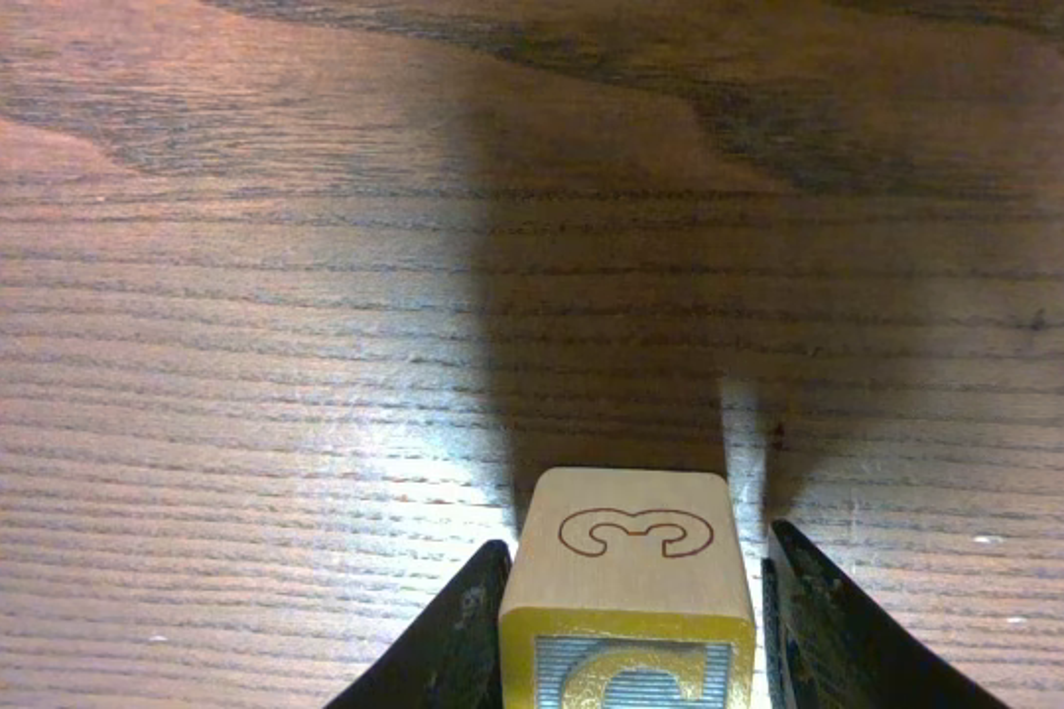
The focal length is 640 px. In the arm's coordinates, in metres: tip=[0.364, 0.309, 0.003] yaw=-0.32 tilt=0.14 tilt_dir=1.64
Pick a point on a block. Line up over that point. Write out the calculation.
Block: at (625, 621)
Where the gripper would land: (620, 586)
Error right in the picture ≈ 0.002 m
Error up in the picture ≈ 0.010 m (measured parallel to the ground, though from here the point appears below the landing spot)
Picture right, in the arm's axes = (cos(yaw), sin(yaw)) = (cos(-0.32), sin(-0.32)) = (0.949, -0.315)
Picture up, in the arm's axes = (-sin(yaw), cos(yaw)) = (0.315, 0.949)
Move = error right × picture right + error up × picture up = 0.002 × (0.949, -0.315) + 0.010 × (0.315, 0.949) = (0.005, 0.009) m
Goal = tip + move = (0.364, 0.309) + (0.005, 0.009) = (0.369, 0.318) m
Distance to move = √(0.005² + 0.009²) = 0.010 m
Lined up before moving (within 0.02 m)? 0.010 < 0.02, so yes
